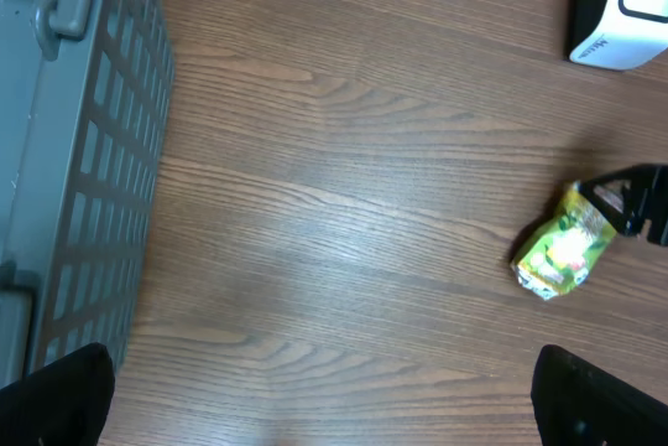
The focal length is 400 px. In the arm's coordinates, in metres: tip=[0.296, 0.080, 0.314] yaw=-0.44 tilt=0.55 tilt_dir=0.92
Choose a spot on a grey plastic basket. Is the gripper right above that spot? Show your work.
Grey plastic basket: at (47, 78)
Going straight down, the gripper lands at: (276, 281)
Error right in the picture ~ -0.107 m
Error up in the picture ~ 0.101 m
Picture right, in the arm's axes = (cos(yaw), sin(yaw)) = (cos(-0.44), sin(-0.44)) = (0.905, -0.426)
Picture up, in the arm's axes = (-sin(yaw), cos(yaw)) = (0.426, 0.905)
Move = error right * picture right + error up * picture up = -0.107 * (0.905, -0.426) + 0.101 * (0.426, 0.905) = (-0.054, 0.137) m
Target = tip + move = (0.296, 0.080) + (-0.054, 0.137) = (0.242, 0.217) m
Length of the move = sqrt((-0.054)**2 + 0.137**2) = 0.147 m
Lined up (within 0.02 m)? 0.147 >= 0.02, so no
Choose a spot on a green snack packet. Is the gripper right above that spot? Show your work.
Green snack packet: at (556, 259)
Going straight down, the gripper lands at: (276, 281)
Error right in the picture ~ 0.286 m
Error up in the picture ~ 0.025 m
Picture right, in the arm's axes = (cos(yaw), sin(yaw)) = (cos(-0.44), sin(-0.44)) = (0.905, -0.426)
Picture up, in the arm's axes = (-sin(yaw), cos(yaw)) = (0.426, 0.905)
Move = error right * picture right + error up * picture up = 0.286 * (0.905, -0.426) + 0.025 * (0.426, 0.905) = (0.269, -0.099) m
Target = tip + move = (0.296, 0.080) + (0.269, -0.099) = (0.565, -0.019) m
Length of the move = sqrt(0.269**2 + (-0.099)**2) = 0.287 m
Lined up (within 0.02 m)? 0.287 >= 0.02, so no
